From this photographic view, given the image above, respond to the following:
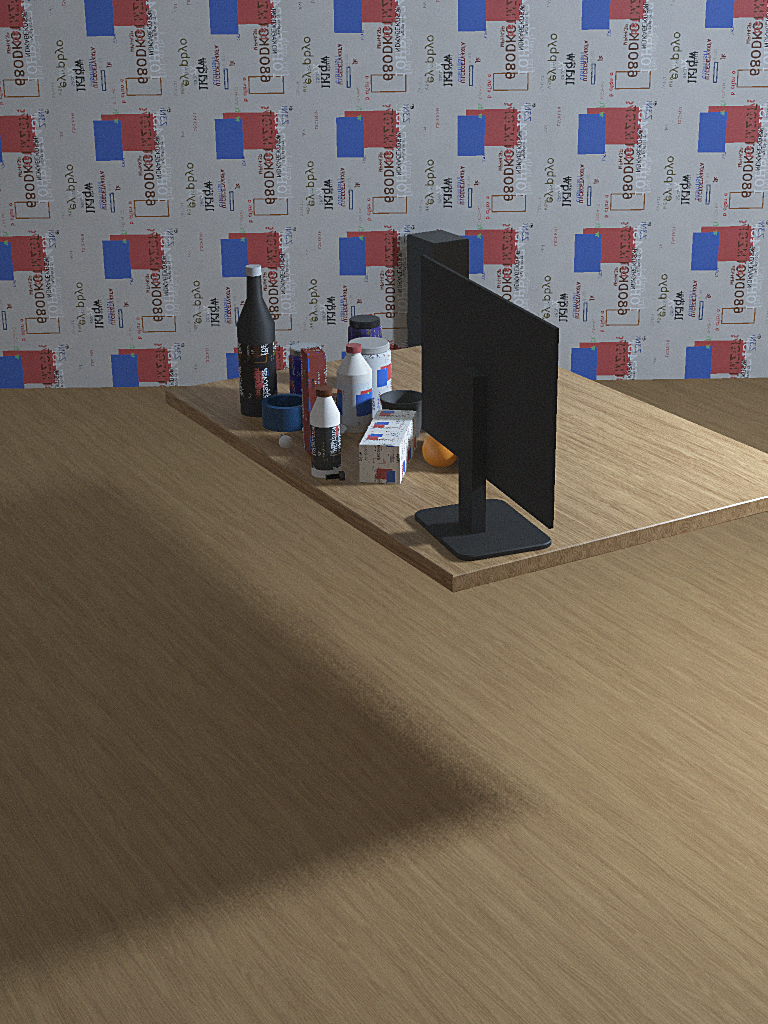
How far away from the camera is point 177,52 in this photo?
208.86 inches

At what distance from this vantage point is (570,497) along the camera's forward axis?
293.0cm

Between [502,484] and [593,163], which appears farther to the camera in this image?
[593,163]

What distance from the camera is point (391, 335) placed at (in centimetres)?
565.9

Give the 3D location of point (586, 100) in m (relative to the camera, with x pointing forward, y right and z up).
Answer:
(5.375, 0.653, 1.326)

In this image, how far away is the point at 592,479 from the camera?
3011mm

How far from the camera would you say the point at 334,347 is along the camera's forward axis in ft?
18.609

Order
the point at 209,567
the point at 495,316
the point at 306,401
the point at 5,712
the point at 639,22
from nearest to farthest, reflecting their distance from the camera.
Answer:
the point at 495,316 → the point at 306,401 → the point at 5,712 → the point at 209,567 → the point at 639,22

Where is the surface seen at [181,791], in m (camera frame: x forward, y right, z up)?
(3.263, -0.396, -0.547)

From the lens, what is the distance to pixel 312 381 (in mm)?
3087

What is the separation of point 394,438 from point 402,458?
39mm

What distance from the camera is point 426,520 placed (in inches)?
110.68

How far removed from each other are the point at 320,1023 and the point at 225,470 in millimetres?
2527

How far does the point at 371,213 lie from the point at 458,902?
3.087m

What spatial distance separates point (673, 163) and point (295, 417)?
8.647ft

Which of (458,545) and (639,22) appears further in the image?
(639,22)

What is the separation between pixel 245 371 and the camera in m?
3.332
